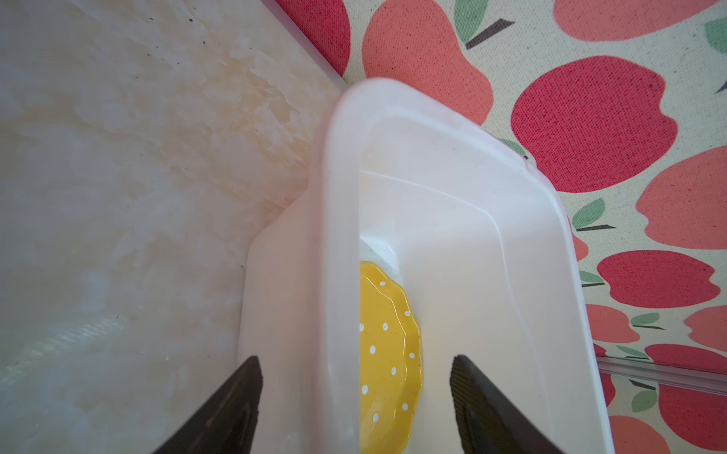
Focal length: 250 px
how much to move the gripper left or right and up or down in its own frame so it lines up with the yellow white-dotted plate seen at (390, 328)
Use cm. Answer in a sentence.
Go 3.5 centimetres right and 14.1 centimetres down.

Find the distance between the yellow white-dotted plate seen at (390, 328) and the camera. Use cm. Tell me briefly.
Looks like 28.6 centimetres.

